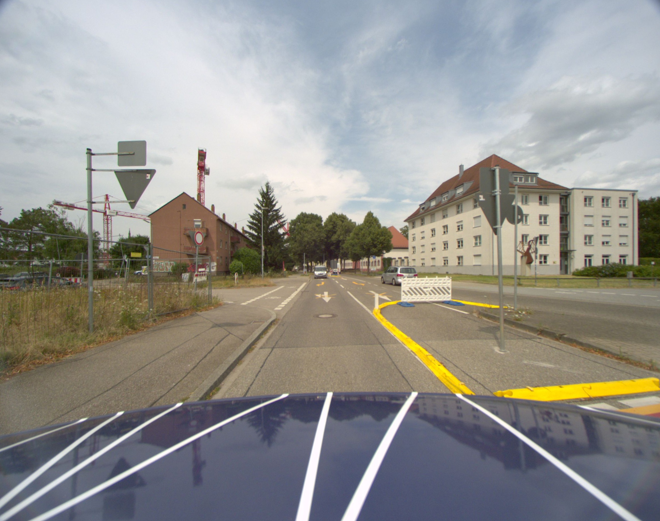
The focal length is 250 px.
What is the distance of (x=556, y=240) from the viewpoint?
3424 cm

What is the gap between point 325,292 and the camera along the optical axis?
54.7ft

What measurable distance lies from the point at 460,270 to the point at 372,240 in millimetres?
14333

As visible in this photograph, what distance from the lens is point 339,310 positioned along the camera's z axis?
9.73 meters

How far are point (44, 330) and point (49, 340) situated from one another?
13.7 inches

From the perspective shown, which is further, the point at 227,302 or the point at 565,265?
the point at 565,265

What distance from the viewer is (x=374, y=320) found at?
761 centimetres

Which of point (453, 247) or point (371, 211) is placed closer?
point (453, 247)

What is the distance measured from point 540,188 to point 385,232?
68.5ft

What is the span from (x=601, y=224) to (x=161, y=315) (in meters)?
51.9

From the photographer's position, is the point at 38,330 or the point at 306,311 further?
the point at 306,311

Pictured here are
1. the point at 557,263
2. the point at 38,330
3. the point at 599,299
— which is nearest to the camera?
the point at 38,330

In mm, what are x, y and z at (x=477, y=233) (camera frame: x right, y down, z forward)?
(20688, -3704, 35260)

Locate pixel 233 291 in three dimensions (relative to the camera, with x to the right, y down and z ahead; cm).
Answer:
(-748, 237, 1930)

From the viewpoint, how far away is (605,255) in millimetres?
35584

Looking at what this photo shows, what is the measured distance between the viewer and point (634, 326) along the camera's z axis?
6545 millimetres

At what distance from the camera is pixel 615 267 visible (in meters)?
27.5

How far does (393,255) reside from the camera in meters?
73.5

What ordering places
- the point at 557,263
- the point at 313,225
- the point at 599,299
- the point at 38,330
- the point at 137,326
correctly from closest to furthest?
the point at 38,330
the point at 137,326
the point at 599,299
the point at 557,263
the point at 313,225

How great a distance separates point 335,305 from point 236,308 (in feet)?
13.7

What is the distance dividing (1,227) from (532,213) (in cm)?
11778

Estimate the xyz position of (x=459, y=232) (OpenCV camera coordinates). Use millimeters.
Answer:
(20110, -4422, 39105)

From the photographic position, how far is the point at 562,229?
119ft
